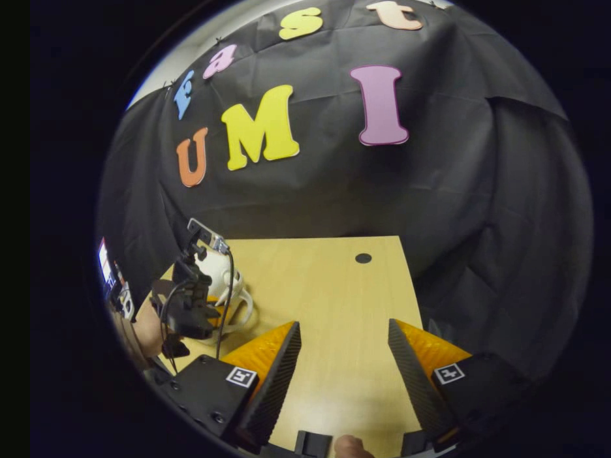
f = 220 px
distance camera to the counter at (330, 289) - 0.611 m.
distance camera to the surface at (341, 170) - 0.715 m.
distance camera to the surface at (501, 264) - 0.603 m.
distance camera to the surface at (436, 239) - 0.765 m.
distance camera to the surface at (444, 149) - 0.595 m.
distance camera to the surface at (297, 273) - 0.708 m.
